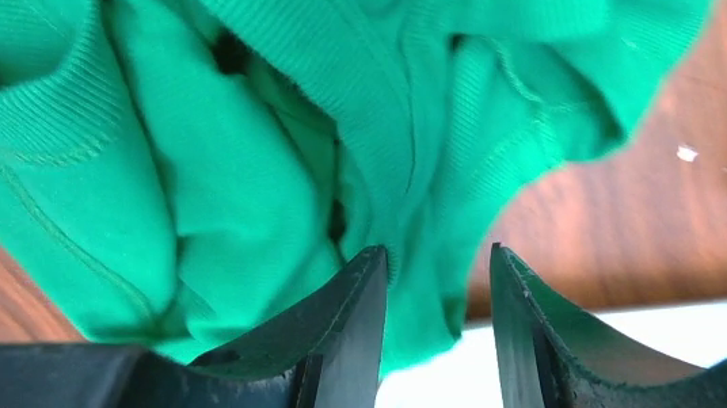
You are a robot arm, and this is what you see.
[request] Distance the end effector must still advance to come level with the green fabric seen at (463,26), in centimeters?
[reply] about 4.4 centimeters
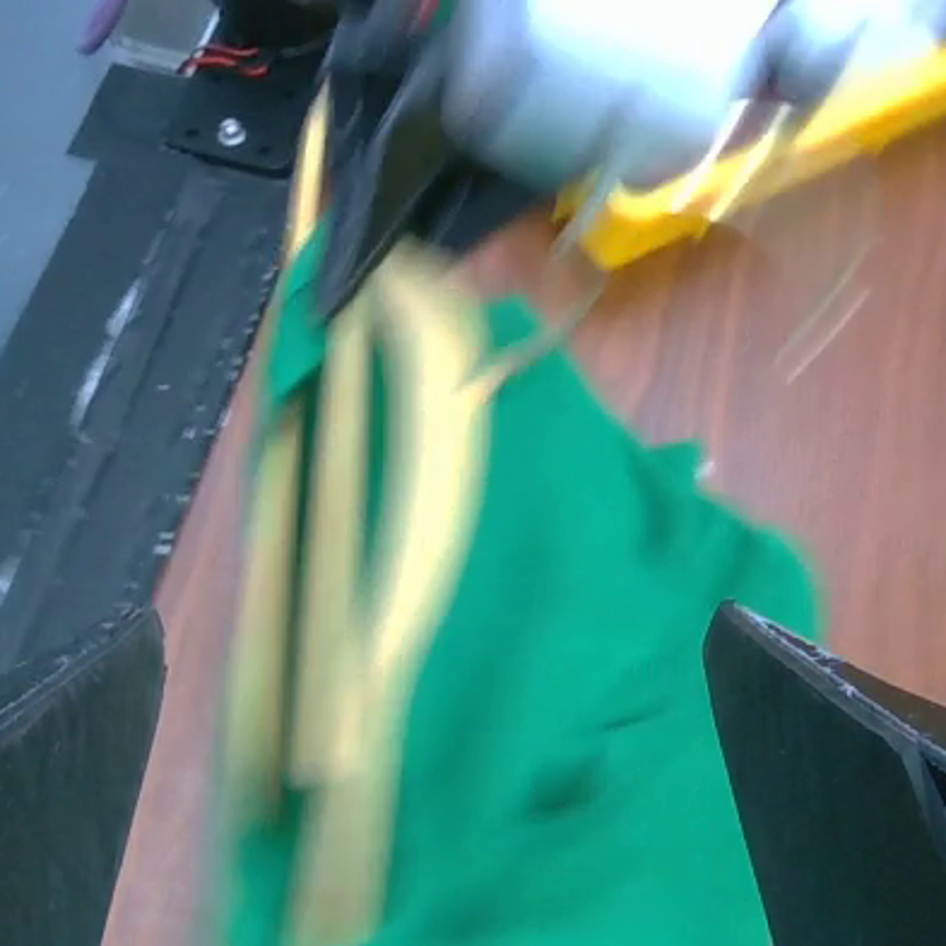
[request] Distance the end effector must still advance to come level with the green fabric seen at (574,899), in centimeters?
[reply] about 3.6 centimeters
